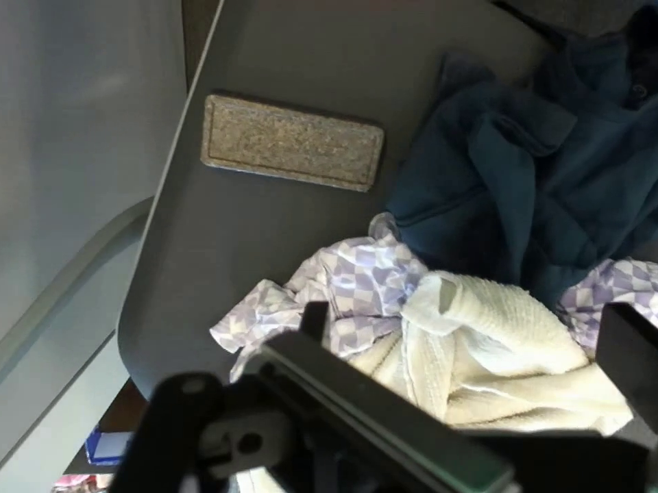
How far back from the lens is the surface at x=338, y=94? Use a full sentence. The z-distance from the camera to the surface at x=338, y=94 is 14.9 inches.
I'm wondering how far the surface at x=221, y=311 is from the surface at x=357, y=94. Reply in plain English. Straight-line distance, the surface at x=357, y=94 to the surface at x=221, y=311: 8.5 inches.
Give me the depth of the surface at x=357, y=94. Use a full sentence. Measured from the camera, the surface at x=357, y=94 is 14.9 inches away.
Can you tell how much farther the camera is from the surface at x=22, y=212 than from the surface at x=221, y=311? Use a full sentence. The surface at x=22, y=212 sits deeper in the scene than the surface at x=221, y=311, by 4.9 inches.
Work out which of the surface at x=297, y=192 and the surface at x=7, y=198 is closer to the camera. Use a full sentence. Of the surface at x=297, y=192 and the surface at x=7, y=198, the one in front from the camera's view is the surface at x=297, y=192.
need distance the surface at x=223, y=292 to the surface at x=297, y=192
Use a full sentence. The estimated distance from the surface at x=297, y=192 to the surface at x=223, y=292 is 4.3 inches.
